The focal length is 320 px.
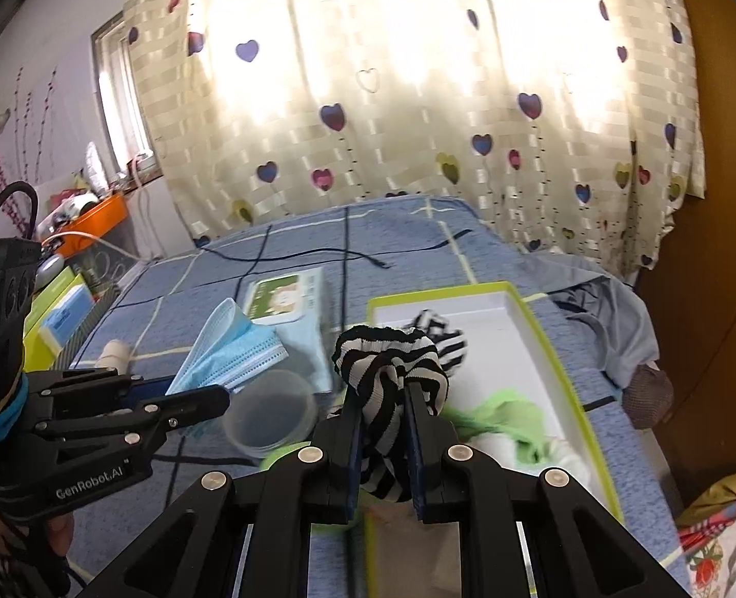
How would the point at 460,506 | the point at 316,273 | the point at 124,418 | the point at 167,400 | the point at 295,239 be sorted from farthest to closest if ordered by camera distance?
the point at 295,239 > the point at 316,273 > the point at 167,400 > the point at 124,418 > the point at 460,506

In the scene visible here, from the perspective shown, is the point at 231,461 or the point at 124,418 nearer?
the point at 124,418

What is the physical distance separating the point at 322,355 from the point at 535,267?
60.9 cm

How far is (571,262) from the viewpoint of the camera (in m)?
0.628

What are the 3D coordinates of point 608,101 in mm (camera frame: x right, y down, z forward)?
(532, -460, 449)

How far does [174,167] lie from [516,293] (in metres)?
0.672

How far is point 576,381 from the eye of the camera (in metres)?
0.229

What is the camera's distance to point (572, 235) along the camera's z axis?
677 millimetres

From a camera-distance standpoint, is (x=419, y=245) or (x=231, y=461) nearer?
(x=231, y=461)

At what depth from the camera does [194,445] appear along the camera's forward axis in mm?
240

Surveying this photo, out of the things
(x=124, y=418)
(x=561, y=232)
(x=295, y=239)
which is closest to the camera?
(x=124, y=418)

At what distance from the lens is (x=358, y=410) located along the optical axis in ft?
0.316

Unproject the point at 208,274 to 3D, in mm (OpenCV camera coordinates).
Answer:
(-291, -47, 524)

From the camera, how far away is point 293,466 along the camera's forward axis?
0.069 meters

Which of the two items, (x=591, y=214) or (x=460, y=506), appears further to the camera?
(x=591, y=214)

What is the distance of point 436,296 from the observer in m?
0.322

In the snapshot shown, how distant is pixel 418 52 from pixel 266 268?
50.3 centimetres

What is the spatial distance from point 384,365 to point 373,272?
0.330 metres

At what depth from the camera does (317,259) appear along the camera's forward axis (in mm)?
494

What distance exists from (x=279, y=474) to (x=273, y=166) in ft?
2.089

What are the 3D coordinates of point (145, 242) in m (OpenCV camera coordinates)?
(-0.641, -0.169, 0.735)

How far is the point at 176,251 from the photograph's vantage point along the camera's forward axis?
2.473ft

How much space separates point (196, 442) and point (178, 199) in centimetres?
57.6
